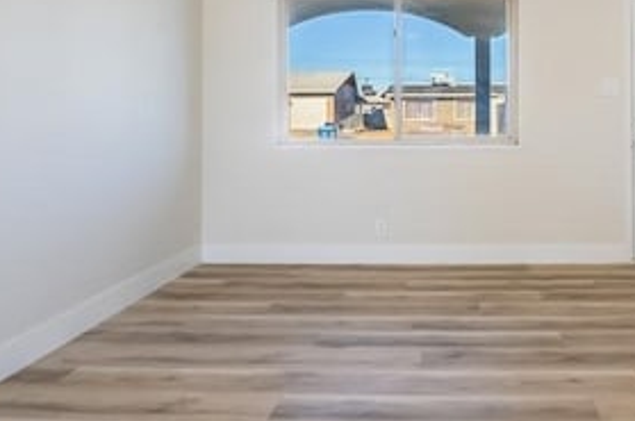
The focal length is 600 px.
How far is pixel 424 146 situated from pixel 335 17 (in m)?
1.21

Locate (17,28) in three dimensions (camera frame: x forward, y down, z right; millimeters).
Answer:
(2814, -803, -1243)

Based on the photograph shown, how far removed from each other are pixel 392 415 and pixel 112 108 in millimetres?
2281

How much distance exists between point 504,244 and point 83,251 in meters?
2.69

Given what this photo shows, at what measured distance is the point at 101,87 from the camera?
3.47m

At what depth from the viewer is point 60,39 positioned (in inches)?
122

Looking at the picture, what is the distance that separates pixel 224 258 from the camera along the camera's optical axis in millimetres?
4846

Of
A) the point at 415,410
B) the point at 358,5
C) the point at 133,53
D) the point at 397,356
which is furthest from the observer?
the point at 358,5

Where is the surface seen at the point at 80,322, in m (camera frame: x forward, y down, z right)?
(3.50, 0.51, -1.12)

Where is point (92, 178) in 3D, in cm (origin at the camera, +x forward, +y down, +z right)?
(347, -20, -112)

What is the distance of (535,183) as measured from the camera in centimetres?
428

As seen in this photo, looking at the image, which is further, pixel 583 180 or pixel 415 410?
pixel 583 180

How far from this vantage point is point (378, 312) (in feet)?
11.5

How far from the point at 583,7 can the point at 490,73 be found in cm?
85

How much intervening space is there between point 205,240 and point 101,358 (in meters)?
1.79

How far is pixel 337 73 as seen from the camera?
15.2ft

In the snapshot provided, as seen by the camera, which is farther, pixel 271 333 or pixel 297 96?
pixel 297 96

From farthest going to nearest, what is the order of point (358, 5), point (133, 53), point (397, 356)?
point (358, 5), point (133, 53), point (397, 356)

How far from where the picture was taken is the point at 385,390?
2568 mm

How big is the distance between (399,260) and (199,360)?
75.4 inches

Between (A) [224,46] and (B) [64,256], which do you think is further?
(A) [224,46]

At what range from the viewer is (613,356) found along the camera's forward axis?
2.68 m

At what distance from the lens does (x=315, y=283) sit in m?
4.19
